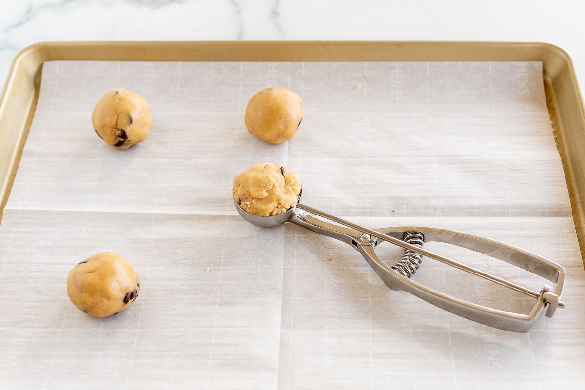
Please report the distance between the lens and the cookie dough scoop near <410, 255>. In meters, please. Answer in a sentence. -> Measured from the camera, the cookie dough scoop near <410, 255> is 0.525 meters away.
Next: the cookie dough ball near <103, 284> or the surface at <391, 101>, which is closer to the camera? Answer in a sentence. -> Between the cookie dough ball near <103, 284> and the surface at <391, 101>, the one that comes first in depth is the cookie dough ball near <103, 284>.
In the actual world, the cookie dough scoop near <410, 255> is how far from the cookie dough ball near <103, 284>, in meters? Answer in a sentence. -> The Euclidean distance from the cookie dough scoop near <410, 255> to the cookie dough ball near <103, 284> measures 0.189 meters.
distance from the surface at <408, 121> to the metal spring on scoop near <410, 255>, in meters? Answer in a sentence. -> The 3D distance between the surface at <408, 121> and the metal spring on scoop near <410, 255> comes to 0.117 meters.
What distance separates the surface at <119, 327> from the camera, in meters? Answer in a sentence. -> In camera coordinates, the surface at <119, 327> has a depth of 0.518 meters.
